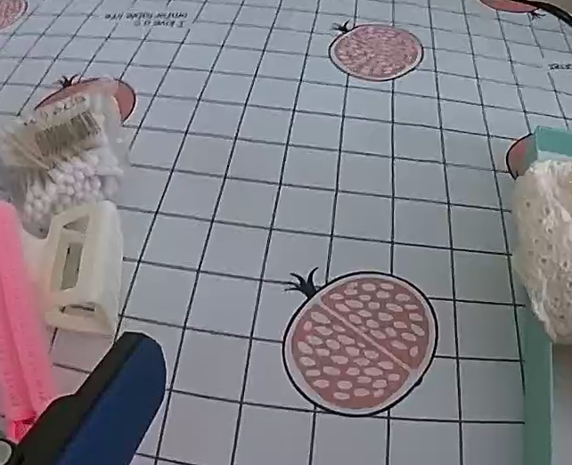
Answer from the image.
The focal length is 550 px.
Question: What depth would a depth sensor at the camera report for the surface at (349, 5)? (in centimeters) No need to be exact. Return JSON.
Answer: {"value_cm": 40}

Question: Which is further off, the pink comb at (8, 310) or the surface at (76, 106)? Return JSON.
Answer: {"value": "surface at (76, 106)"}

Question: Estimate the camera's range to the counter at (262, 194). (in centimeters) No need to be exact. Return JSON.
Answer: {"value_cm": 28}

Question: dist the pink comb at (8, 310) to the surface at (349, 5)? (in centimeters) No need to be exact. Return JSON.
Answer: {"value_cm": 33}

